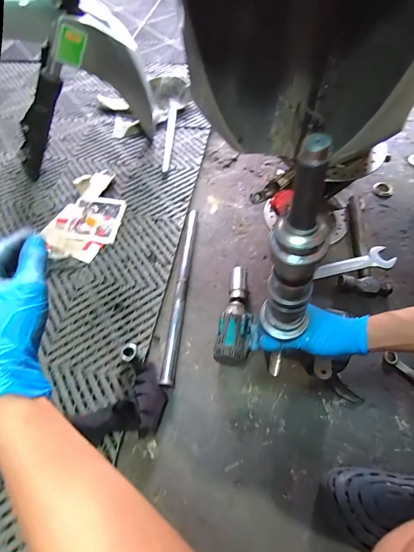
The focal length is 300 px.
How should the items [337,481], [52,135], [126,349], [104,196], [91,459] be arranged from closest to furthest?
[91,459] < [337,481] < [126,349] < [104,196] < [52,135]

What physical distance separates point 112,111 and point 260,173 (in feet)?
1.909

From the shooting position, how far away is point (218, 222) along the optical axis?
0.798m

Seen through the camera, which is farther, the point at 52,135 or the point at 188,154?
the point at 52,135

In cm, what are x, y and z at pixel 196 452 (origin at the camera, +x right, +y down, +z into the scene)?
(-1.9, 31.1, 52.8)

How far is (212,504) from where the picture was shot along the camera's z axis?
1.611ft

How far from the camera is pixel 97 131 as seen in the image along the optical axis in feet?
3.328

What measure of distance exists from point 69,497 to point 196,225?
0.656 m

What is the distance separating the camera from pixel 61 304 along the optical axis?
0.678m

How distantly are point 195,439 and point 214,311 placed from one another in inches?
9.90

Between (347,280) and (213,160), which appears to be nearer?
(347,280)

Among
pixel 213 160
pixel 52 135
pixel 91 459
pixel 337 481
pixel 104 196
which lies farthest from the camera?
pixel 52 135

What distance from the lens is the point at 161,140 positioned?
977mm

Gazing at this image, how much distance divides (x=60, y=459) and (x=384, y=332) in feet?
1.180

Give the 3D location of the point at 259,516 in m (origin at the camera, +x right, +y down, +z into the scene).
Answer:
(0.085, 0.392, 0.487)

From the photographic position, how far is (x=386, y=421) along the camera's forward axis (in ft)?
1.774

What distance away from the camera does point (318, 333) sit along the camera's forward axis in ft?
1.252

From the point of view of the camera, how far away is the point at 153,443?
1.756ft

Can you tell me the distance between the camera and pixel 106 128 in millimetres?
1017

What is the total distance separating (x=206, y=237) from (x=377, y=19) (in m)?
0.497

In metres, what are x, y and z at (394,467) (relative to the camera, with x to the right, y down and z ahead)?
(0.318, 0.325, 0.507)

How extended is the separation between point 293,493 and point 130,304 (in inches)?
18.25

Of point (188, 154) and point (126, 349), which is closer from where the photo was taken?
point (126, 349)
